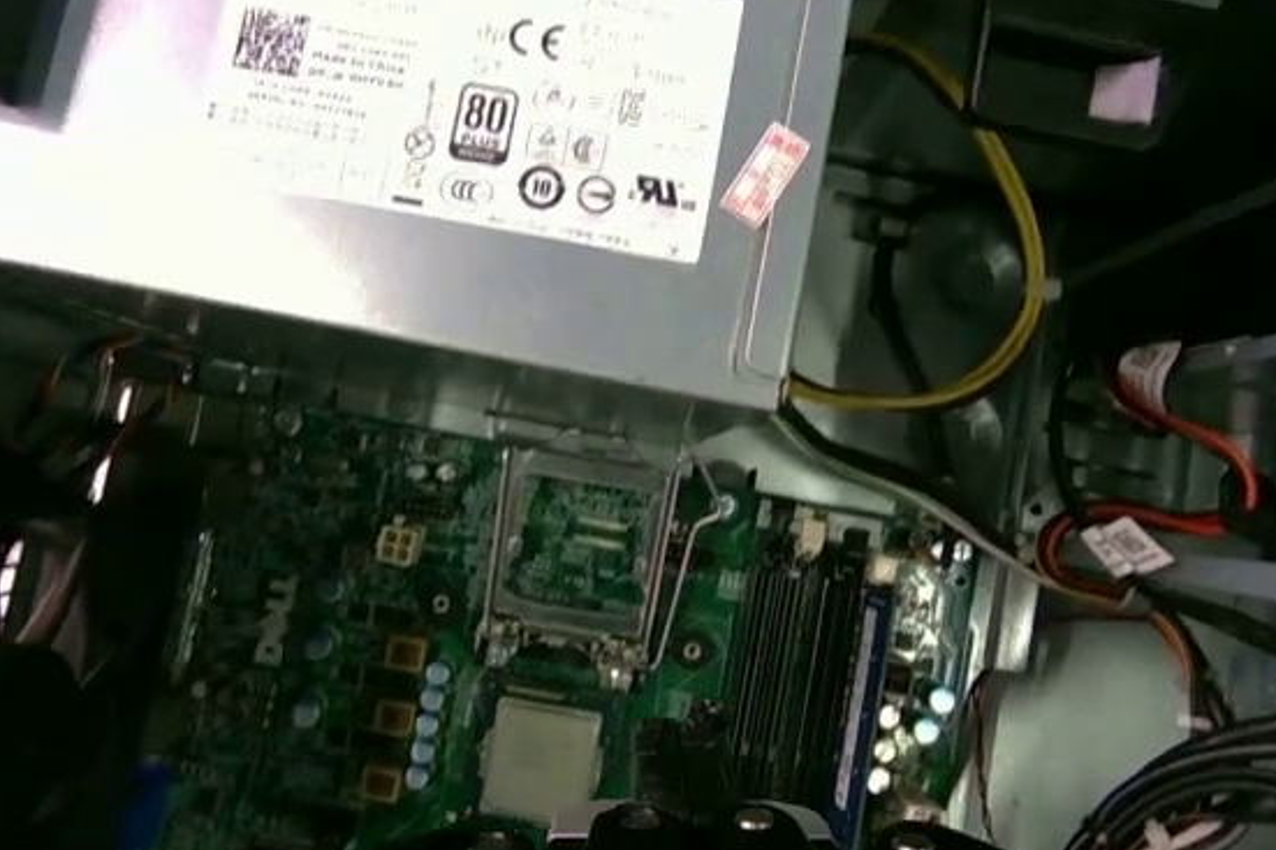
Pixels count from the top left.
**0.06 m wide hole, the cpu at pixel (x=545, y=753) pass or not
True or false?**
true

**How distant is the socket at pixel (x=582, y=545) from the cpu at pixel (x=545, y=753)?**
6.0 cm

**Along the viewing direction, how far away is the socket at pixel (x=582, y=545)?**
I'd say 27.1 cm.

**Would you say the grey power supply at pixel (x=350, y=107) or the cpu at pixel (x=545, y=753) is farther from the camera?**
The cpu is more distant.

